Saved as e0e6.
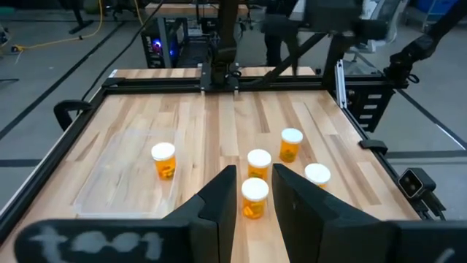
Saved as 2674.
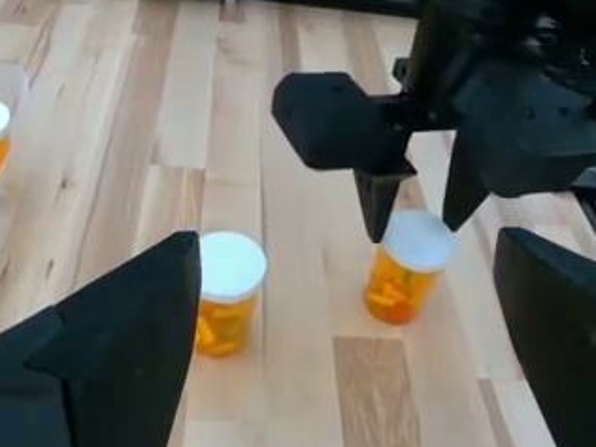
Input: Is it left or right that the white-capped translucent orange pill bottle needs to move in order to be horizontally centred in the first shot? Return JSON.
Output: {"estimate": "right"}
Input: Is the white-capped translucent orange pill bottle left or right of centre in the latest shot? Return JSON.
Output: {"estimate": "right"}
